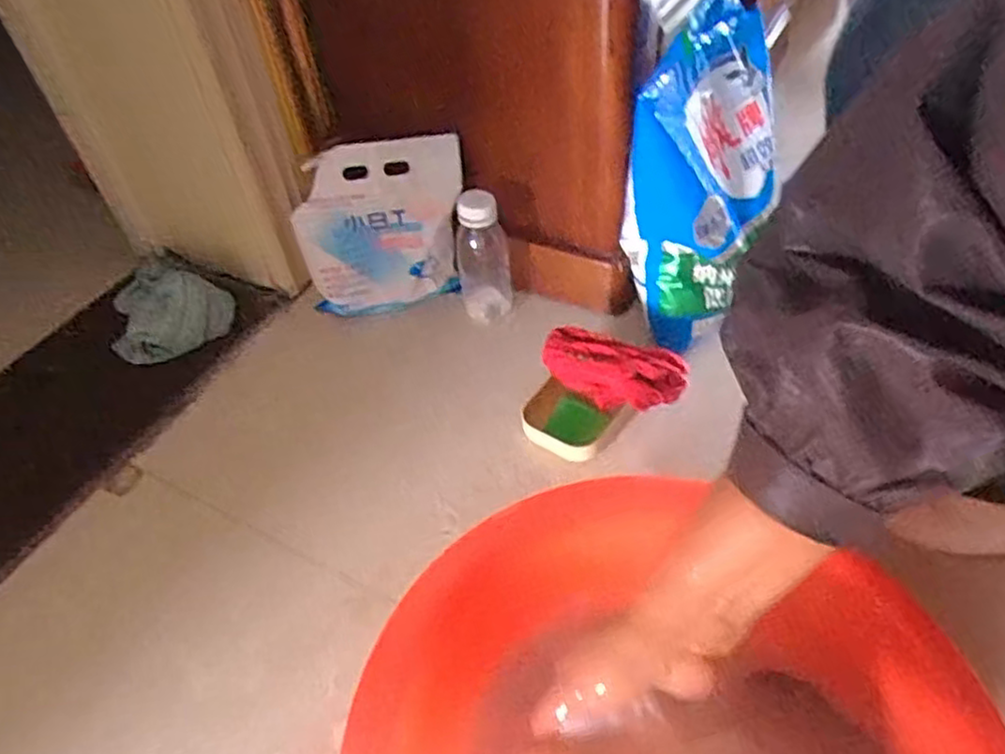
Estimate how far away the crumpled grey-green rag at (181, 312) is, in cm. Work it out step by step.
Opposite edges: (113, 305), (236, 305)
Actual size ≈ 14.6 cm
Apparent size = 236 - 113 = 123 px
Focal length ≈ 710 px
Distance = focal length * actual size / apparent size = 710 * 14.6 / 123 = 84.3 cm
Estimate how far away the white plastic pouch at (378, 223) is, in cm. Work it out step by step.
Opposite edges: (374, 140), (374, 311)
Actual size ≈ 19.9 cm
Apparent size = 311 - 140 = 171 px
Distance = focal length * actual size / apparent size = 710 * 19.9 / 171 = 82.6 cm
